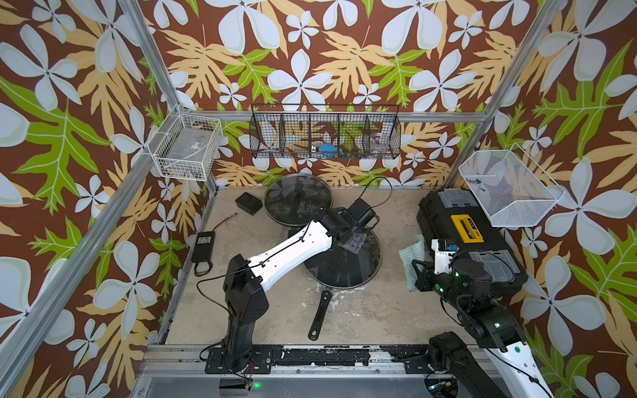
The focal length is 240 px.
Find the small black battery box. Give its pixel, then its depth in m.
(250, 204), 1.109 m
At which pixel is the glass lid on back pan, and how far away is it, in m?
(291, 199), 0.954 m
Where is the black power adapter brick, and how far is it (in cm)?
(203, 249), 98.9 cm
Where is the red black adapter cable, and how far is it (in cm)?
(197, 274), 92.7 cm
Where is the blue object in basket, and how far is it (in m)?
(328, 150), 0.960 m
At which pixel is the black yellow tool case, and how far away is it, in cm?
(454, 216), 90.3 cm
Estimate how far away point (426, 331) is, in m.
0.819
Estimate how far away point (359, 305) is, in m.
0.869
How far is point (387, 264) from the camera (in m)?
0.977
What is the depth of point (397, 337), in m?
0.806
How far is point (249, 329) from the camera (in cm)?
58.6
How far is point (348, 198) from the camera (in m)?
1.208
